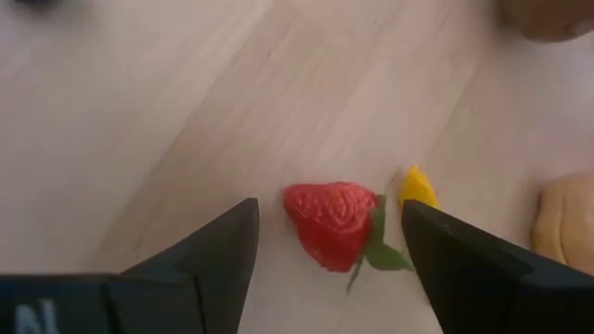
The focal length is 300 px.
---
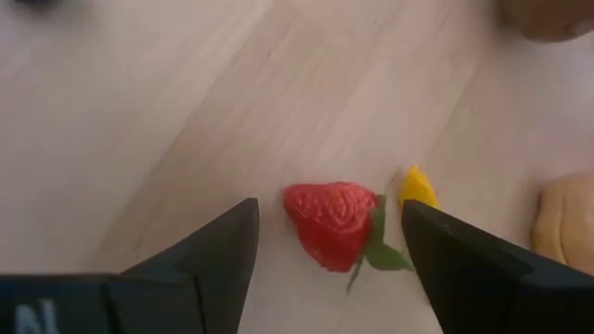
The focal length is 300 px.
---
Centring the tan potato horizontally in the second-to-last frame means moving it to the left.
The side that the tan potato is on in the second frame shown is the right.
